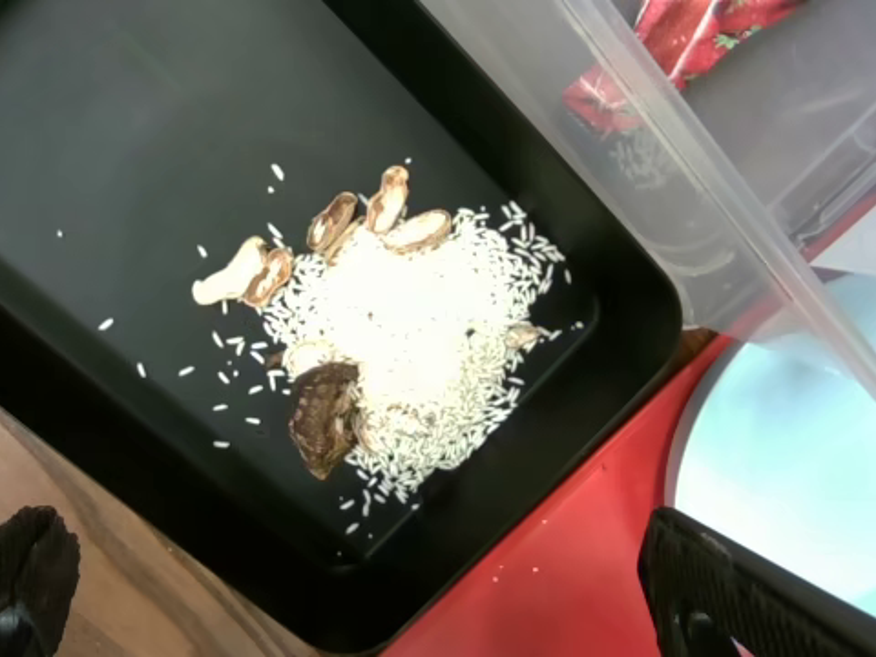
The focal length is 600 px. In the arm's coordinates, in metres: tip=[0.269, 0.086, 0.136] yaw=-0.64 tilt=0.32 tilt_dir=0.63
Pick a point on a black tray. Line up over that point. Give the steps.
Black tray: at (50, 165)
Going straight down, the gripper lands at: (324, 368)
Offset right in the image ≈ -0.100 m
Offset up in the image ≈ 0.073 m
Image right, in the arm's axes = (cos(yaw), sin(yaw)) = (cos(-0.64), sin(-0.64)) = (0.802, -0.597)
Image up, in the arm's axes = (-sin(yaw), cos(yaw)) = (0.597, 0.802)
Move = offset right * image right + offset up * image up = -0.100 * (0.802, -0.597) + 0.073 * (0.597, 0.802) = (-0.037, 0.118) m
New position = tip + move = (0.269, 0.086) + (-0.037, 0.118) = (0.232, 0.204) m
Distance to move = sqrt((-0.037)^2 + 0.118^2) = 0.124 m
Lined up already (within 0.02 m)? 0.124 >= 0.02, so no
